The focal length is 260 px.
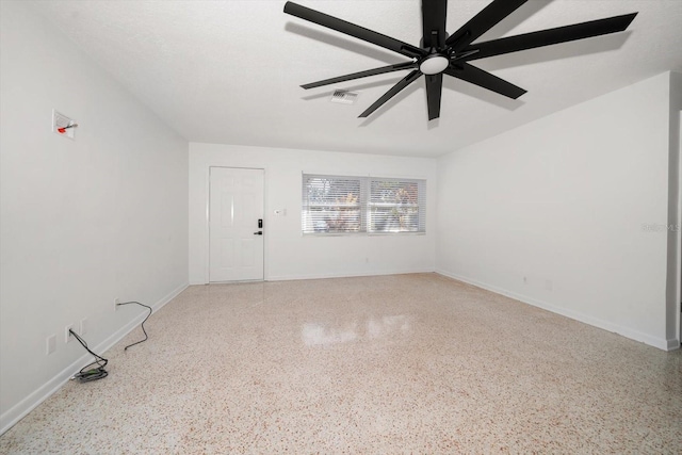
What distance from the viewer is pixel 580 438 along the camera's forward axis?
4.50 ft

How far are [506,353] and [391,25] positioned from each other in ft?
9.04

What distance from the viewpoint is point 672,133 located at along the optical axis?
2.32 metres

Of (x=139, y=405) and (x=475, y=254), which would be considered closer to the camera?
(x=139, y=405)

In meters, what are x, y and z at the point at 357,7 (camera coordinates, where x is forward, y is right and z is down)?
(1.63, 0.10, -1.39)

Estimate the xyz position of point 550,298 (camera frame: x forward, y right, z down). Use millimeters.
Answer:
(3264, 2664, 908)

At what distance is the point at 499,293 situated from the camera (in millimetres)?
3977

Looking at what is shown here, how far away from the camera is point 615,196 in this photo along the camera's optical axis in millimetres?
2641

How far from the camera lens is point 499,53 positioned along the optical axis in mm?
1441

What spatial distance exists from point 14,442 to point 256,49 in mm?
2787

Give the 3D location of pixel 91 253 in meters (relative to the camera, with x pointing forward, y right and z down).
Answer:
(2.10, -2.04, 0.21)

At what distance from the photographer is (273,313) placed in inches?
124

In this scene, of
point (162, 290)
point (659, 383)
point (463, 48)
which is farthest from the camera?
point (162, 290)

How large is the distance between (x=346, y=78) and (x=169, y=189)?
3.25 m

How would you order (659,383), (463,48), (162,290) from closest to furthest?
1. (463,48)
2. (659,383)
3. (162,290)

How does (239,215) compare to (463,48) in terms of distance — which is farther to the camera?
(239,215)

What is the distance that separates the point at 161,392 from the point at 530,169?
4.61m

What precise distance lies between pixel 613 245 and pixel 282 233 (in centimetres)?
449

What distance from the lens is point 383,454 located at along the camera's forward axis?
127 centimetres

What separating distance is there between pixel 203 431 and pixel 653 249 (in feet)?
12.8

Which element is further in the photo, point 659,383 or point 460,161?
point 460,161

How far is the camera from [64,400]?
1644 mm

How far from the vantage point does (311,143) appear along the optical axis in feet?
14.7
